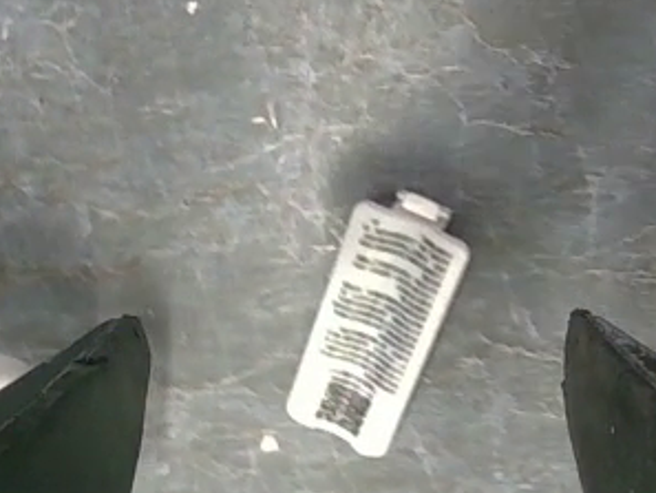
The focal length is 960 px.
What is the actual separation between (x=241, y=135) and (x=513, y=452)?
87 mm

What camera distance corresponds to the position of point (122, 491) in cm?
13.6

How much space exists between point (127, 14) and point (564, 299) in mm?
106

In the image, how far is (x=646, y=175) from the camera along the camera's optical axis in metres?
0.174

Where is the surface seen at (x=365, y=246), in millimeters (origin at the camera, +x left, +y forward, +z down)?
(-8, 187, 0)

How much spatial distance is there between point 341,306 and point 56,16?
8.5cm

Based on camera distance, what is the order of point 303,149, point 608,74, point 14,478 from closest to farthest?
point 14,478 → point 608,74 → point 303,149

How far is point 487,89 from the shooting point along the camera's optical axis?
17.8 cm

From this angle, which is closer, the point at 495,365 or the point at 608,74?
the point at 608,74

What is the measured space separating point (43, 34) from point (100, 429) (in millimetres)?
110

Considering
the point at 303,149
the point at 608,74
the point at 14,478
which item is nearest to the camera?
the point at 14,478

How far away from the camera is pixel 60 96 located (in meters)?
0.207

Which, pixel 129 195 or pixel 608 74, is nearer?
pixel 608 74

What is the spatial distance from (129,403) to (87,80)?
0.294ft

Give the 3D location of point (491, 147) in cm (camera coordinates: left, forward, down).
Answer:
(-3.1, 18.1, -1.9)

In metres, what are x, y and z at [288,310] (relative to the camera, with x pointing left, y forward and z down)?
(0.008, 0.206, 0.014)

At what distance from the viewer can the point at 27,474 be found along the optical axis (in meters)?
0.098

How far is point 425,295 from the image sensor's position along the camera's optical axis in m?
0.187

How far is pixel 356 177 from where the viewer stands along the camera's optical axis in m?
0.192

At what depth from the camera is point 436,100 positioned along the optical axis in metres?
0.182

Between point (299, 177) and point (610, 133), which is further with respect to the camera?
point (299, 177)

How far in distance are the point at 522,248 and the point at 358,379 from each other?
0.045 m

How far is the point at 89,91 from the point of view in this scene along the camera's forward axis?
0.205 m
